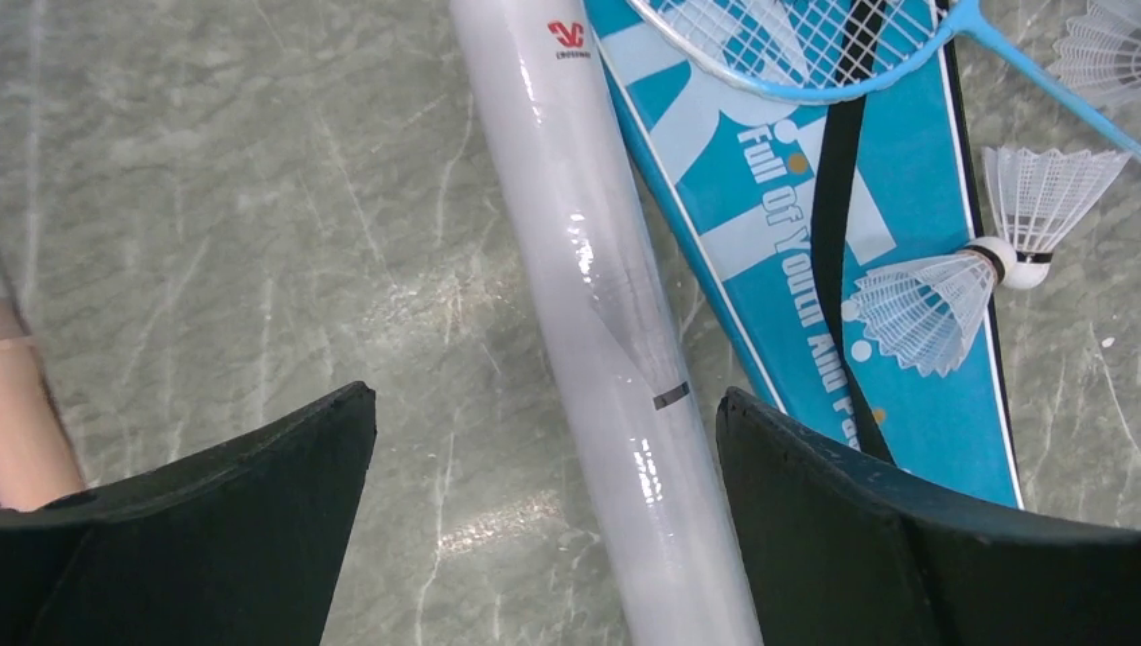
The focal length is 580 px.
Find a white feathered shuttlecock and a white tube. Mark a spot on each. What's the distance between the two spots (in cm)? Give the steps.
White feathered shuttlecock: pixel (1047, 185), depth ≈ 29.1 cm
White tube: pixel (548, 120), depth ≈ 25.9 cm
Gap in the image plane ≈ 25.3 cm
Depth gap = 29.1 - 25.9 = 3.2 cm
Total distance = sqrt(gap in the image plane^2 + depth gap^2) = sqrt(25.3^2 + 3.2^2) = 25.5 cm
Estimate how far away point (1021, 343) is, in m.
0.343
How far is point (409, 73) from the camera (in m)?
0.315
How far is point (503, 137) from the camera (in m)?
0.267
